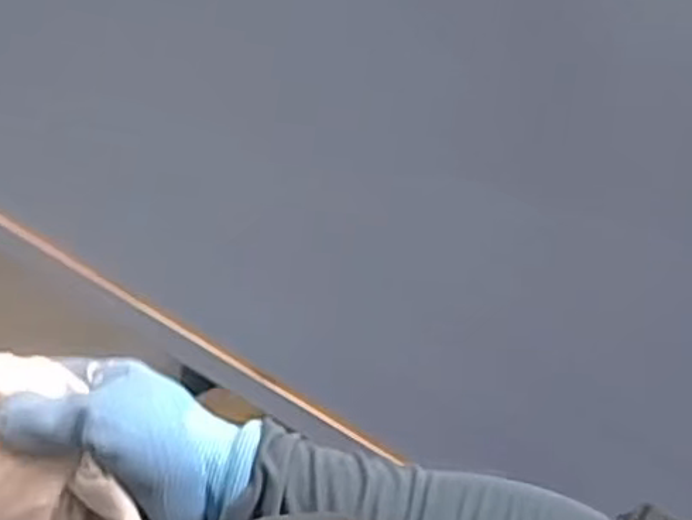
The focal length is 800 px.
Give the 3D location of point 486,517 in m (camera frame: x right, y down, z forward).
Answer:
(0.066, 0.116, 0.383)

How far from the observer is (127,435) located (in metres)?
0.39

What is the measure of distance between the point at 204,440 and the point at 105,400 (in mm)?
50

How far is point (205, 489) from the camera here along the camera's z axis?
0.40 metres

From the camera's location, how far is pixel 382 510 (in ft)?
1.27

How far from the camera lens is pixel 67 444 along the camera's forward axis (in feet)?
1.31

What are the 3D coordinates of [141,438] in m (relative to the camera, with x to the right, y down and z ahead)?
(-0.092, 0.079, 0.387)

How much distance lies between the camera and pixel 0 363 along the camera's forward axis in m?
0.43

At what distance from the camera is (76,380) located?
1.423 feet

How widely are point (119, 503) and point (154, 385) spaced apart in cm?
5.5

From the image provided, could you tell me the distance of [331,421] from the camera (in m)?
0.56

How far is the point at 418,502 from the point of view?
1.275ft

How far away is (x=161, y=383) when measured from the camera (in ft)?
1.38

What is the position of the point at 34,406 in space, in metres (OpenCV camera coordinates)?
(-0.146, 0.066, 0.403)
